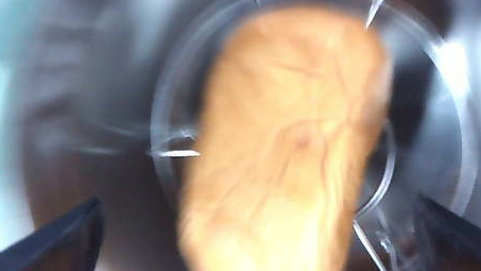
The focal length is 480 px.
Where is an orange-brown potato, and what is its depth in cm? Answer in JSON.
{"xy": [281, 174], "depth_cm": 13.9}
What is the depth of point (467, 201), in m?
0.20
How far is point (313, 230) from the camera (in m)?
0.14
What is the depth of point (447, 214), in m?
0.11
